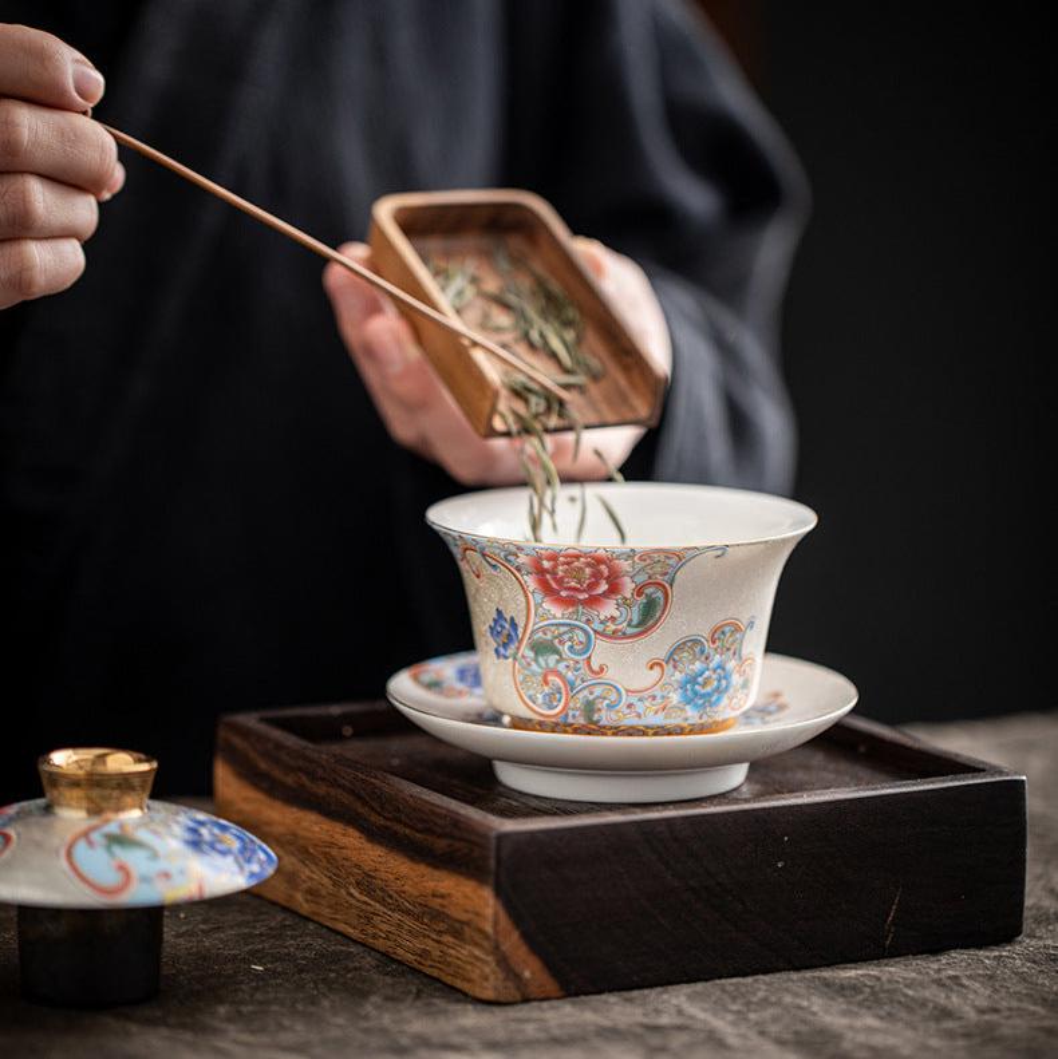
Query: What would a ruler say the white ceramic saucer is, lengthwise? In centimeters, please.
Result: 11.4 cm.
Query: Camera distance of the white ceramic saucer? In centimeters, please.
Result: 65.7 cm.
